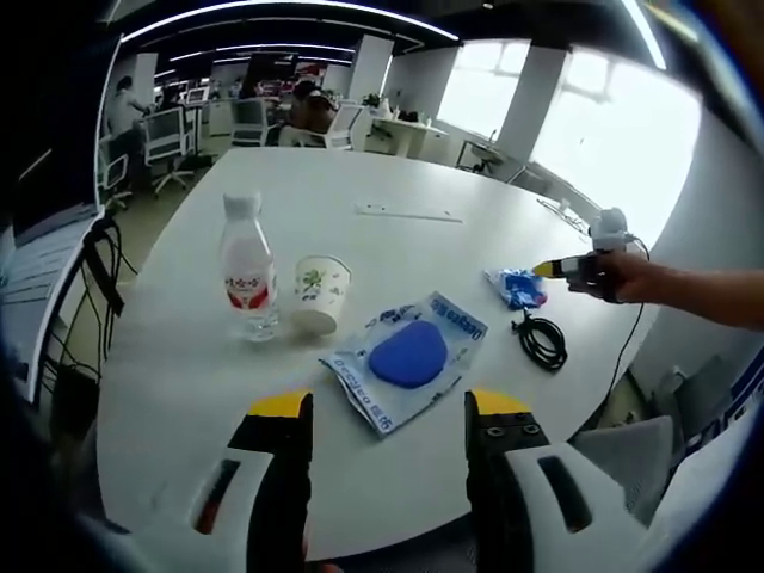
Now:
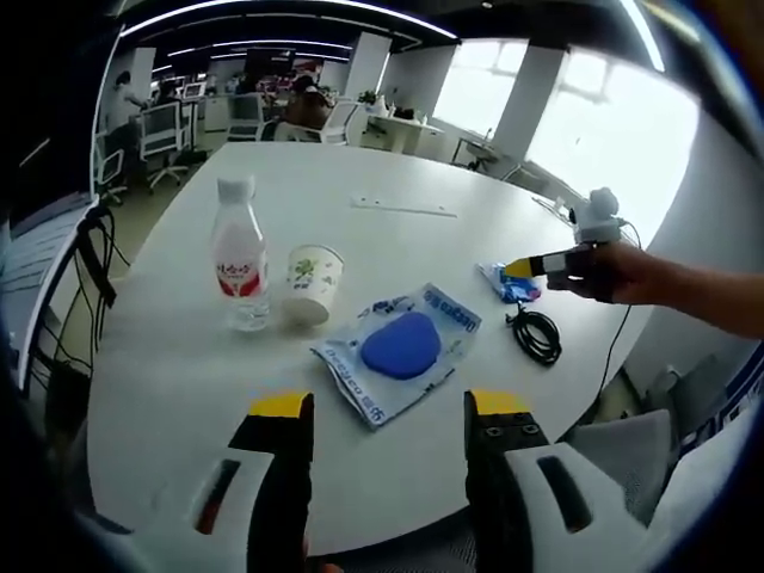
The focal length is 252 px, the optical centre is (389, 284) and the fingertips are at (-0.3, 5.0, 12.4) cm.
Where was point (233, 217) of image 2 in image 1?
[240, 233]
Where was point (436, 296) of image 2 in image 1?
[442, 304]
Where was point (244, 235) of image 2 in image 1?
[251, 250]
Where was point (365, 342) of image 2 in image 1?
[373, 351]
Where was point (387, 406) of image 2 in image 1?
[395, 414]
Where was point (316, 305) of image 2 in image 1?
[325, 316]
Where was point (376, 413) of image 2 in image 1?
[384, 422]
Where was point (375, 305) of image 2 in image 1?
[382, 314]
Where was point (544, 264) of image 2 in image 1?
[562, 268]
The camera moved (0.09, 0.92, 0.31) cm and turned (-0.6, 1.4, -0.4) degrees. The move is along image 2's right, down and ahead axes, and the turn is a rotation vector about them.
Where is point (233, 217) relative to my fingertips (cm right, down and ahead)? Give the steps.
Match in image 1: (240, 233)
Lens distortion: too large to triangulate
Estimated depth ≈ 16.8 cm
Right of the camera ≈ -12.5 cm
Down from the camera ≈ -5.3 cm
From the fingertips = (right, down, depth) − fingertips = (-12.5, -5.3, 16.8) − (-0.3, 5.0, 12.4) = (-12.2, -10.3, 4.4) cm
If I closed now, would that point be between the fingertips? no
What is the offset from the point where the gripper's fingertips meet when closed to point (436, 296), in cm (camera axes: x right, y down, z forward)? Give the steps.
Match in image 1: (442, 304)
Lens distortion: small
Corrected for the turn = (442, 304) rotated by (0.6, -1.4, 0.4) degrees = (435, 302)
Parallax in y = 302 − 296 = 6 px, too small to triangulate
Estimated depth ≈ 35.7 cm
Right of the camera = (x − centre x) × depth / focal length = (436 − 389) × 35.7 / 252 = 6.7 cm
Down from the camera = (y − centre y) × depth / focal length = (296 − 284) × 35.7 / 252 = 1.7 cm
From the fingertips = (right, down, depth) − fingertips = (6.7, 1.7, 35.7) − (-0.3, 5.0, 12.4) = (7.0, -3.3, 23.3) cm
If I closed now, would that point be between the fingertips? no
